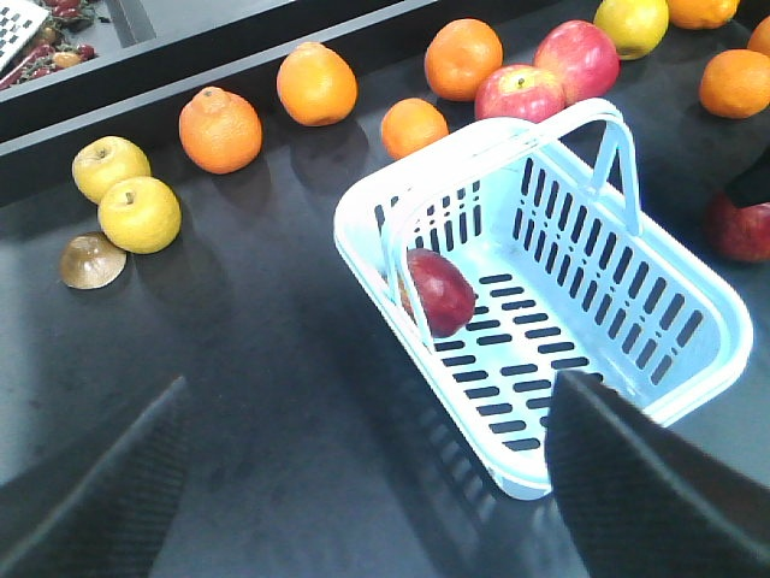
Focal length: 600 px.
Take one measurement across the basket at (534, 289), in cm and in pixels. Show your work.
Actual size ≈ 19.5 cm
Opposite edges: (417, 366), (647, 216)
Apparent size = √((647 − 417)² + (366 − 216)²) = 275 px
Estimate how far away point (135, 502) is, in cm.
9.3
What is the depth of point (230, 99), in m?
0.684
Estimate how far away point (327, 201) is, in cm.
67.9
